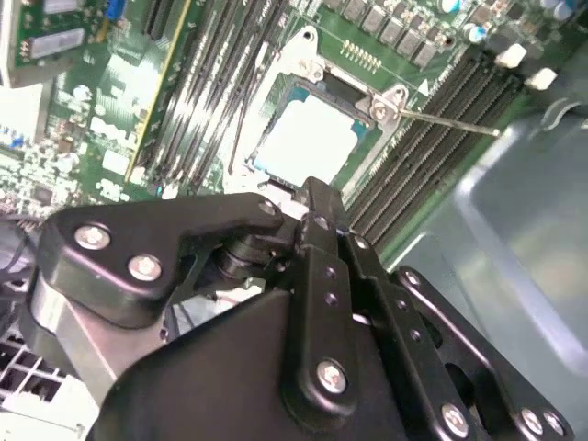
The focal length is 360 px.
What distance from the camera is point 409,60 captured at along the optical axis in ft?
0.606

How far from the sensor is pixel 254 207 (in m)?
0.111

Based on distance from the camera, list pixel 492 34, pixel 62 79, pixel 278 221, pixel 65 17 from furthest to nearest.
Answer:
pixel 62 79
pixel 492 34
pixel 65 17
pixel 278 221

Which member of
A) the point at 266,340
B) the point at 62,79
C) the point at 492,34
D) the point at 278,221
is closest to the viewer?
the point at 266,340

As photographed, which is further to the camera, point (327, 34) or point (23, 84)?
point (327, 34)

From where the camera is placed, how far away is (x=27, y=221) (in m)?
0.244

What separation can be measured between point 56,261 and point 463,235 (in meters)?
0.193

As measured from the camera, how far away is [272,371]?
65 mm

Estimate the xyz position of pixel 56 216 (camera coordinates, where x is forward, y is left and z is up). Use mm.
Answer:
(68, 44, 0)

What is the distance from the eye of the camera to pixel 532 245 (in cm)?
16.0

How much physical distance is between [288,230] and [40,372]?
228 millimetres

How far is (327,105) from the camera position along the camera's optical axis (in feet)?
0.631

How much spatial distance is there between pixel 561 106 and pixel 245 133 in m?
0.161

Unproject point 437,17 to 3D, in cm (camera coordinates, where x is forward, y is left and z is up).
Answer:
(17.4, -7.0, 9.7)

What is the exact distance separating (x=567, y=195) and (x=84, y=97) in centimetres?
24.2

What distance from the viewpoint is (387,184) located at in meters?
0.223

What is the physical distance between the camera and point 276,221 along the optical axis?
11.4 centimetres

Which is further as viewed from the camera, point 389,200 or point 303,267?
point 389,200

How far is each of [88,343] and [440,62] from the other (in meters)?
0.194

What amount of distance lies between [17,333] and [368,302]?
0.266 m

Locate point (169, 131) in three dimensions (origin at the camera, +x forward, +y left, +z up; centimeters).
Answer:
(20.5, 7.0, 4.9)

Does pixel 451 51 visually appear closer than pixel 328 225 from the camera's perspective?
No

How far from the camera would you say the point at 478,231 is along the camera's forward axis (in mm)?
193
